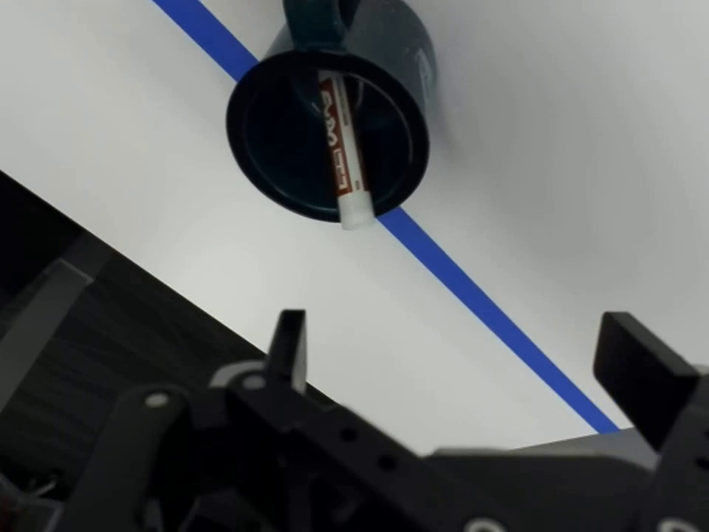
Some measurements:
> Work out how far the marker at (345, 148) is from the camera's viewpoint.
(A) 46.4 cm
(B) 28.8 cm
B
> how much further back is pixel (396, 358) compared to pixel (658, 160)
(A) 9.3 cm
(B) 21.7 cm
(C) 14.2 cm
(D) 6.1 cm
B
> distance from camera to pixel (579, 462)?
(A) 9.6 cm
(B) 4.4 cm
A
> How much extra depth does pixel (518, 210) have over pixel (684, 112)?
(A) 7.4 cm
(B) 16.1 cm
A
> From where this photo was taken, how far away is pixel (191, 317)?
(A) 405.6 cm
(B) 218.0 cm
B
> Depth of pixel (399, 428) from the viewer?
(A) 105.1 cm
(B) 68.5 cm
B
